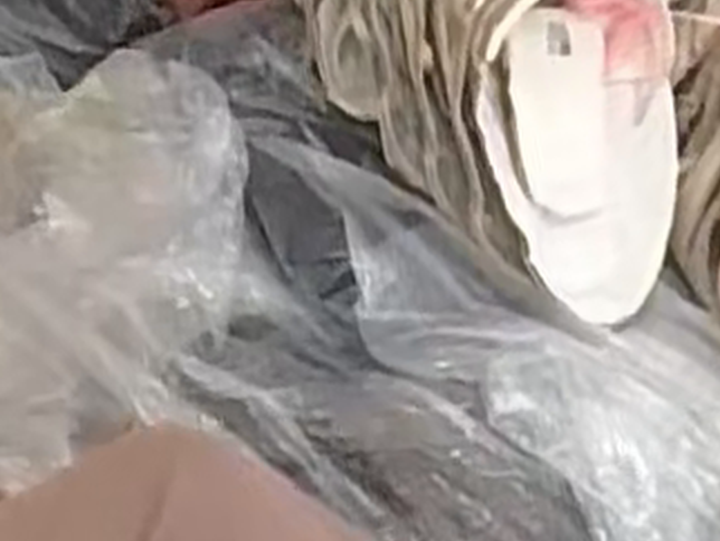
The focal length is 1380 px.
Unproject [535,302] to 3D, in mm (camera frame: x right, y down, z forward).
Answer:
(103, 19, 831)

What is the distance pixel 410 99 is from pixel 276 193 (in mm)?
106

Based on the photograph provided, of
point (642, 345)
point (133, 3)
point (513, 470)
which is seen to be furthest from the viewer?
point (133, 3)

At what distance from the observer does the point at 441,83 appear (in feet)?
2.76

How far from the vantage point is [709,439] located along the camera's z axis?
2.636 feet

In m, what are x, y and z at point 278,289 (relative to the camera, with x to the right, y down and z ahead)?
(-0.051, 0.012, 0.856)

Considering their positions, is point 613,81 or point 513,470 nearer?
point 513,470

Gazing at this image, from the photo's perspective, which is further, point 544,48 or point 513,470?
point 544,48

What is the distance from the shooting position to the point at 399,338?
804mm

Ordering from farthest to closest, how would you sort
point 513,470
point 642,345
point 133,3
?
point 133,3 > point 642,345 > point 513,470

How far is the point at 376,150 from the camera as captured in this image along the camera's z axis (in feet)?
3.01

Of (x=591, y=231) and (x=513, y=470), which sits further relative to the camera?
(x=591, y=231)

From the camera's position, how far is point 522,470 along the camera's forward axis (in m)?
0.76

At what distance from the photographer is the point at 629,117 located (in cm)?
90.0

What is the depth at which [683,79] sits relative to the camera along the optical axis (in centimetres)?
93.7

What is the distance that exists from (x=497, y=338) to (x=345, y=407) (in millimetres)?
103

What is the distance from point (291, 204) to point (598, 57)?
21.7cm

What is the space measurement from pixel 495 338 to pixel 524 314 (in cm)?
3.4

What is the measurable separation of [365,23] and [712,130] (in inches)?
9.30

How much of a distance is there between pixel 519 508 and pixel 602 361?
0.346 ft

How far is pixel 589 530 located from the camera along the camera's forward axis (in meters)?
0.75

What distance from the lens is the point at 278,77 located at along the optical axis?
35.82 inches

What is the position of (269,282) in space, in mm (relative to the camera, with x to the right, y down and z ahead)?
(-56, 8, 852)
